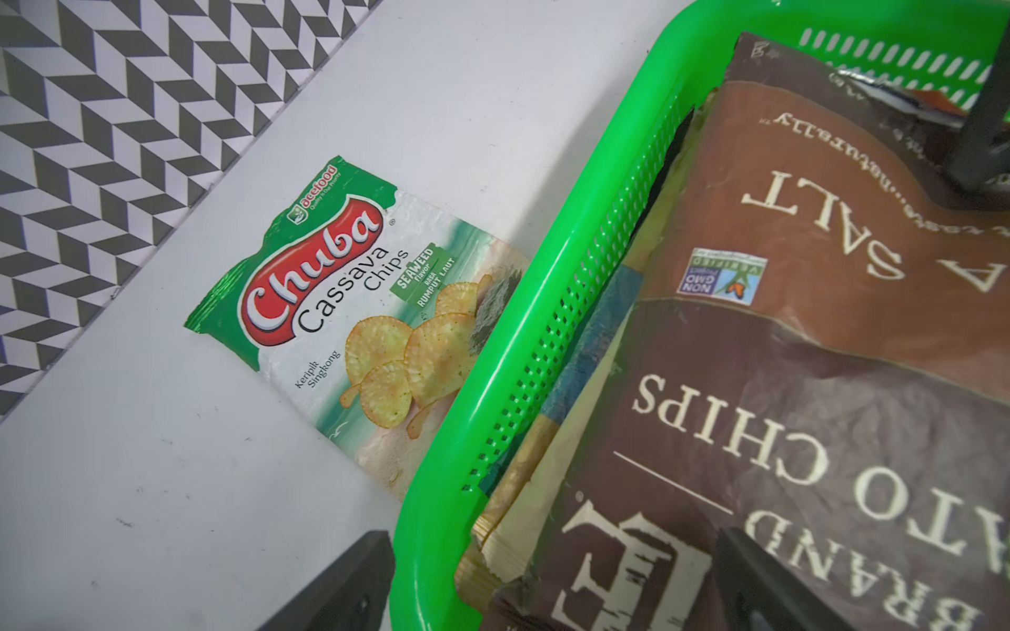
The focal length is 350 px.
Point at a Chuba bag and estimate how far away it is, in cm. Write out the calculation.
Location: (350, 305)
Endpoints: (296, 407), (449, 215)
Span in the image = √((449 − 296)² + (407 − 215)²) = 246 px
Actual span ≈ 19.0 cm
Depth = focal length × actual span / span in the image = 350 × 19.0 / 246 = 27.0 cm
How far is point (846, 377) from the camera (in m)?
0.116
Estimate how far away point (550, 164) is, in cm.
30.4
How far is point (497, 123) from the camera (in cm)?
32.7
